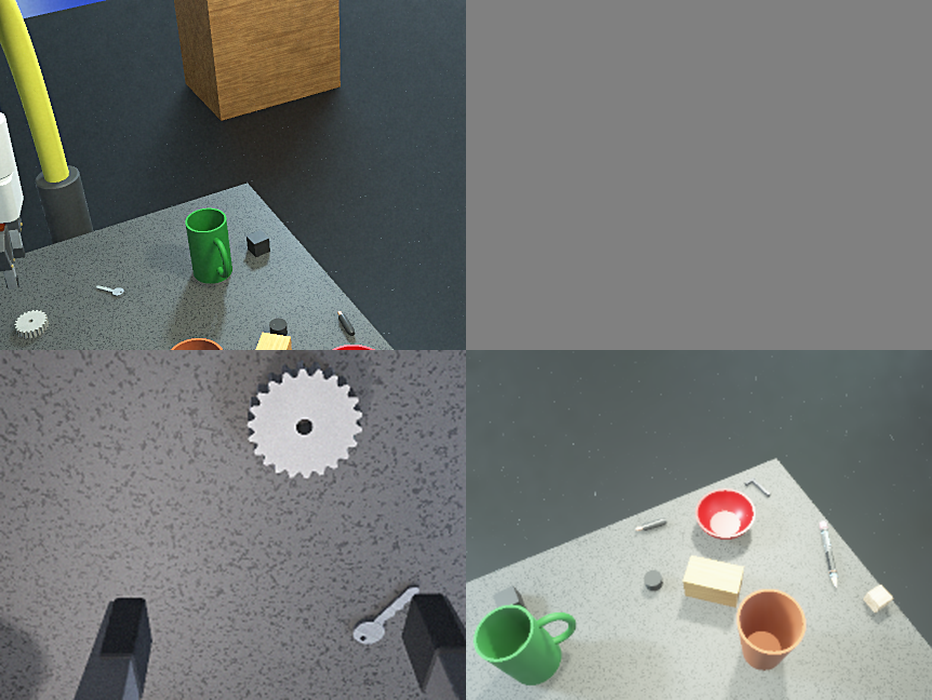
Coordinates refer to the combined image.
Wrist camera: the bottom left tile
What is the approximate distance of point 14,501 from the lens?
256 millimetres

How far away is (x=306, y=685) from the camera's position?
32.5 centimetres

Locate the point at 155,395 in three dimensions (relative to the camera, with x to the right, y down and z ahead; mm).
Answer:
(-35, -58, 222)

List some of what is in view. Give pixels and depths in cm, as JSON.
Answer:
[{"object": "key", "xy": [375, 625], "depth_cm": 28.8}, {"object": "gear", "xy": [297, 404], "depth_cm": 20.7}]

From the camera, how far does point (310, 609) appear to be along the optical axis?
0.288m

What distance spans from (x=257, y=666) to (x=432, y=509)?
0.149 m

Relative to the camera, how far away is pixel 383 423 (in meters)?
0.223

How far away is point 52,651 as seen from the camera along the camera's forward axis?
318mm

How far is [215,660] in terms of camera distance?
0.316m

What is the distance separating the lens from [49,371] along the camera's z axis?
0.218 metres

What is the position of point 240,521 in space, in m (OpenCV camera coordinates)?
(0.004, -0.002, 0.256)

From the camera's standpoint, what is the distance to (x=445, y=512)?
0.248 metres
